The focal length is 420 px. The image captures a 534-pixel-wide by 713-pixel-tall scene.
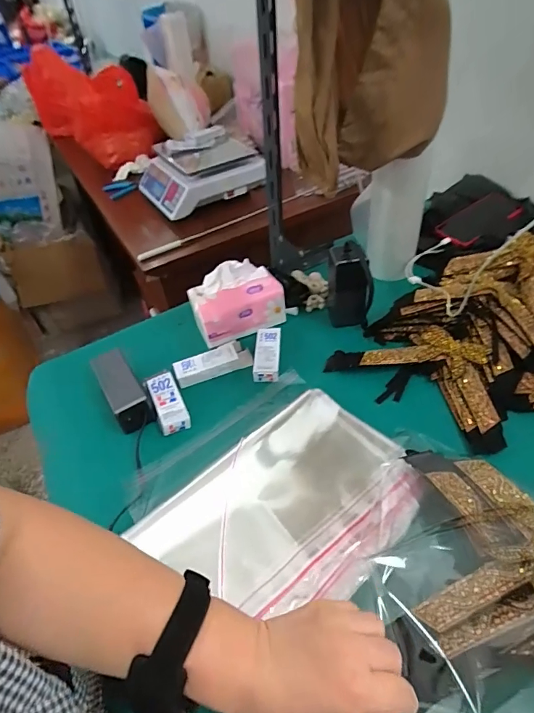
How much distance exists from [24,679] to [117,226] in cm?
111.2

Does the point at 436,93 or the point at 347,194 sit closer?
the point at 436,93

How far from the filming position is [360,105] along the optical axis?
0.53 m

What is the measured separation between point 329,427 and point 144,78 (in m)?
1.40

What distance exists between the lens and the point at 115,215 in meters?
1.28

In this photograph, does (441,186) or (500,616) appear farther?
(441,186)

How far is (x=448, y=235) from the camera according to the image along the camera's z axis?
82.3 cm

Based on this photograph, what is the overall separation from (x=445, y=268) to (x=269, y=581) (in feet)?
1.98

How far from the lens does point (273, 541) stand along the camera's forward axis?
0.47 meters

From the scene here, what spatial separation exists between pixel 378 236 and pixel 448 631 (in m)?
0.63

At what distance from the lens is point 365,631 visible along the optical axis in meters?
0.29

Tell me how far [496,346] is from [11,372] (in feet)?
4.77

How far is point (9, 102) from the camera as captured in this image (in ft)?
6.53

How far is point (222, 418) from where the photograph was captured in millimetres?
615

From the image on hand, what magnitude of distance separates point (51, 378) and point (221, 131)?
0.93 m

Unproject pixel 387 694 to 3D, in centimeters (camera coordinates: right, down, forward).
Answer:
(7.3, 20.5, 25.6)

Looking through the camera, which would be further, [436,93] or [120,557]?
[436,93]

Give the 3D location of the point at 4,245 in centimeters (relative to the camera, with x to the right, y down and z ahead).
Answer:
(-104.5, -44.1, 168.3)

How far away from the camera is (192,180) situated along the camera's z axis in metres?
1.08

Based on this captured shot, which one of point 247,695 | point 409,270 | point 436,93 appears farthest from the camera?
point 409,270

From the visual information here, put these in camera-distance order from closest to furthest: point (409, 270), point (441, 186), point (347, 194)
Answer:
point (409, 270) → point (441, 186) → point (347, 194)

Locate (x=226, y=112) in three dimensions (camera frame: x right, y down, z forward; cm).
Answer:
(-15.7, -92.9, 161.2)

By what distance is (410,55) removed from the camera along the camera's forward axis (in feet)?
1.56
